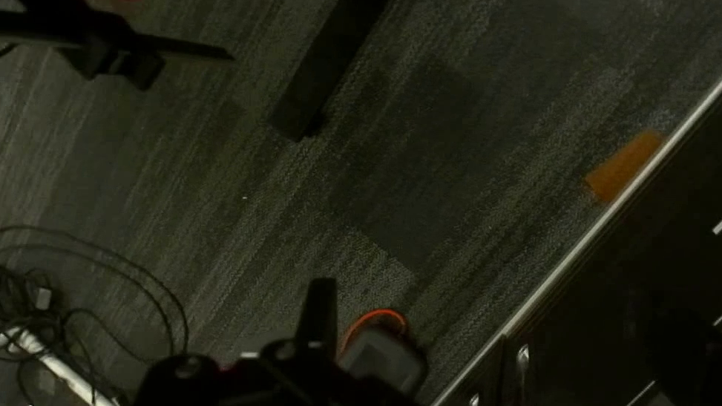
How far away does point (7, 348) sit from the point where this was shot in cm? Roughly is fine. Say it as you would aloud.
One hundred thirty-six centimetres
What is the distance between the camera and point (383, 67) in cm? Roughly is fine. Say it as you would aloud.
One hundred centimetres
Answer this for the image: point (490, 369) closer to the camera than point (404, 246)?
Yes
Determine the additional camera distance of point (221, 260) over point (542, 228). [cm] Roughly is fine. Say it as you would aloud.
Twenty centimetres
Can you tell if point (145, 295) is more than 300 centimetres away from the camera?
No
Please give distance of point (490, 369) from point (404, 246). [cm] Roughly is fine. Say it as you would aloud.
Thirty-four centimetres
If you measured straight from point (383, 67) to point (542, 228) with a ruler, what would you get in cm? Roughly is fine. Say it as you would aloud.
Forty-one centimetres
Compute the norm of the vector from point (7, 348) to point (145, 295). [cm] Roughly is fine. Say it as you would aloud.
Forty-two centimetres
